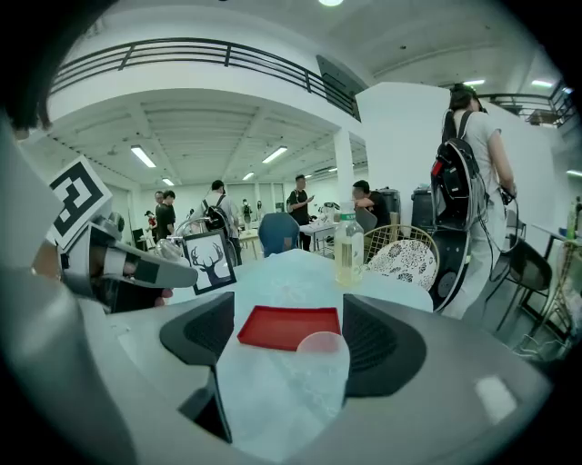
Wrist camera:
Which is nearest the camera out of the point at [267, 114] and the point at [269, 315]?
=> The point at [269, 315].
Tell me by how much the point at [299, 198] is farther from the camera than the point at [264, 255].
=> 1.00m.
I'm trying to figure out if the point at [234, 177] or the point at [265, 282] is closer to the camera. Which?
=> The point at [265, 282].
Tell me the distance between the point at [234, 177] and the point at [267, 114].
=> 3.11m.
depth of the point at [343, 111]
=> 2.19m.
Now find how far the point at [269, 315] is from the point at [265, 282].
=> 0.16m.
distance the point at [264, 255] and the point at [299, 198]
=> 1.35m.
